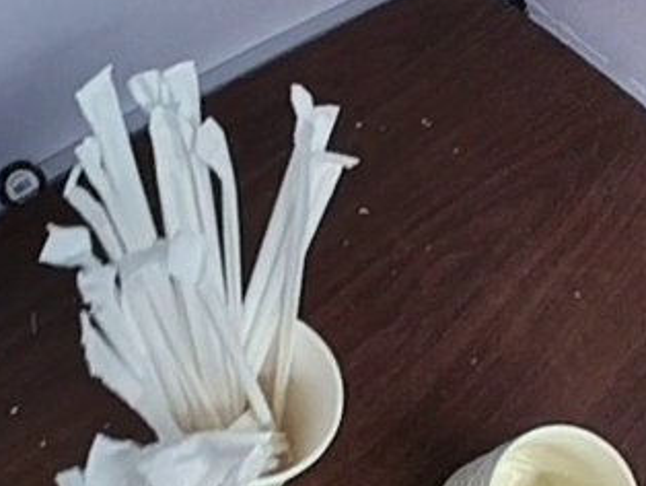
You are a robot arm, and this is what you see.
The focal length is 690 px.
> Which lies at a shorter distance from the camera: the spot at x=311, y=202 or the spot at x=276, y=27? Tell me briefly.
The spot at x=311, y=202 is nearer the lens.
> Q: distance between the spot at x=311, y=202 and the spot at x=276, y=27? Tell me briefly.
Approximately 0.389 metres.
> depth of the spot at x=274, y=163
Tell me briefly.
Looks like 0.521 metres.
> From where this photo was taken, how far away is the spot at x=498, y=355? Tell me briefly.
Maybe 0.459 metres.
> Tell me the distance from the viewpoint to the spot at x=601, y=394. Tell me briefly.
About 0.454 metres from the camera.
